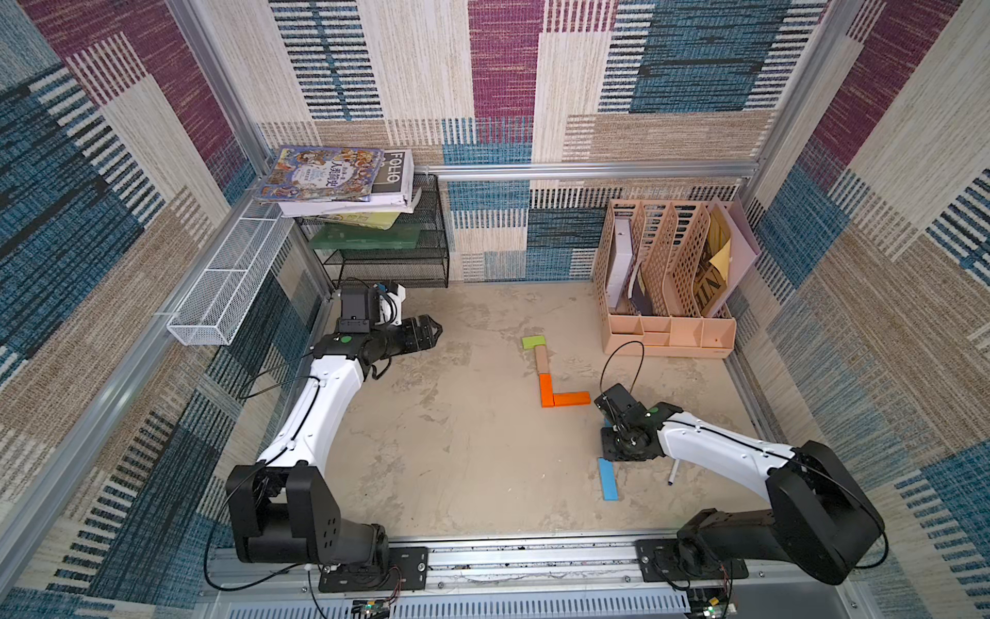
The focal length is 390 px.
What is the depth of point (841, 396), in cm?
76.3
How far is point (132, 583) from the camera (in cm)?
60.0
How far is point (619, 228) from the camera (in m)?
1.058
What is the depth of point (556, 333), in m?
1.120
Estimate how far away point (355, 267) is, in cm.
120.5
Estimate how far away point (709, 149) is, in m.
0.943
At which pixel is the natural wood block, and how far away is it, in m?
(540, 350), 1.057 m
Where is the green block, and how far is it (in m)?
(529, 342), 1.074 m
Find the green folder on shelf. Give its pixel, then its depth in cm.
(340, 235), 99.5 cm
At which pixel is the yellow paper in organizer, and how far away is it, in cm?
(721, 260), 91.4 cm
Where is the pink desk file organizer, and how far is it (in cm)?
(666, 274), 122.7 cm
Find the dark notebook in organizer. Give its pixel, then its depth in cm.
(644, 303), 112.5 cm
